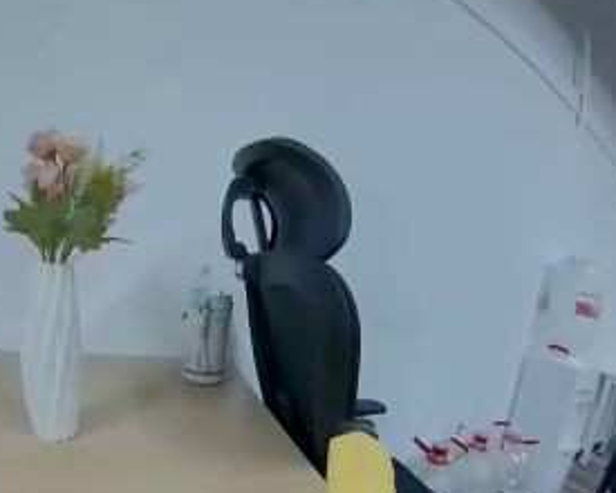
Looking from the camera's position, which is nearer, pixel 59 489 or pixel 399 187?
pixel 59 489

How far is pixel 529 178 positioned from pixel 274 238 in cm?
127.6

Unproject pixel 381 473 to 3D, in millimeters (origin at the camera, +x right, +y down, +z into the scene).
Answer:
(27, 84, 105)

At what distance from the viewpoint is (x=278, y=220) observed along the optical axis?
560 millimetres

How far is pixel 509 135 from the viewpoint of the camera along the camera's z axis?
1263 millimetres

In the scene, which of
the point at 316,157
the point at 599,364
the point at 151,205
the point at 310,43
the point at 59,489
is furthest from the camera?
the point at 599,364

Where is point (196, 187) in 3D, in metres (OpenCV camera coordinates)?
(-0.259, -0.144, 0.815)

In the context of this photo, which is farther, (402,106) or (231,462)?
(402,106)

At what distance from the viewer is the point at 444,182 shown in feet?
3.651

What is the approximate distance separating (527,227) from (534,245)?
9.7cm

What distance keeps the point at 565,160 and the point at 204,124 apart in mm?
1615

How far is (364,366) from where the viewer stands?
962 mm

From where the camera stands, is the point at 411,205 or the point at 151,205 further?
the point at 411,205

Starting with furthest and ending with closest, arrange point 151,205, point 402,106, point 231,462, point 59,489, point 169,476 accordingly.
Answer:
point 402,106 → point 151,205 → point 231,462 → point 169,476 → point 59,489

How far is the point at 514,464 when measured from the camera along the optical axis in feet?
3.261

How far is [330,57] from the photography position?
0.961m

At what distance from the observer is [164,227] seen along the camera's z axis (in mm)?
783

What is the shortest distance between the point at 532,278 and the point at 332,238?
1.319m

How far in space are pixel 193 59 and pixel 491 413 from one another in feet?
5.323

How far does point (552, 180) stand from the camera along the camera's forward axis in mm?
1389

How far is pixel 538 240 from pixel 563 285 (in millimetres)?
235

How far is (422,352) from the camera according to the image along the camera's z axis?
105.2 centimetres

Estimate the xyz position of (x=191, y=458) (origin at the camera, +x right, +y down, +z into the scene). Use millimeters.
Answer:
(-146, 237, 337)
